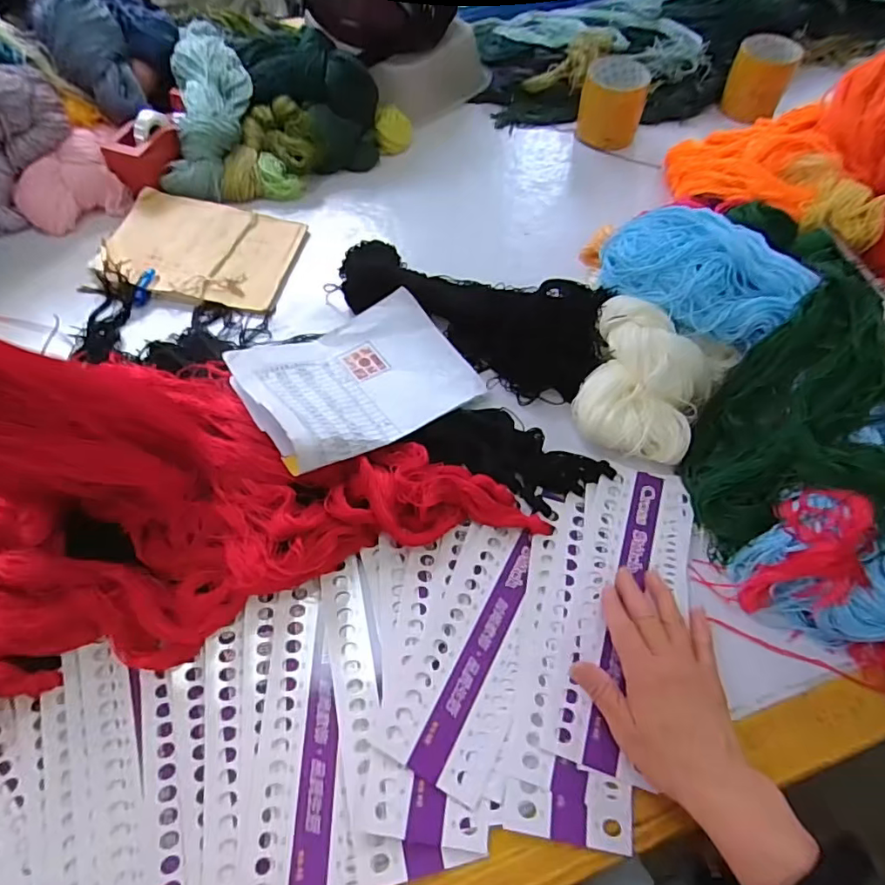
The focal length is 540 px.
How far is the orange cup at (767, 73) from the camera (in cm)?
77.9
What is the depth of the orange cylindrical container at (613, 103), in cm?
74.6
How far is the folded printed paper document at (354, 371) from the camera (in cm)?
50.4
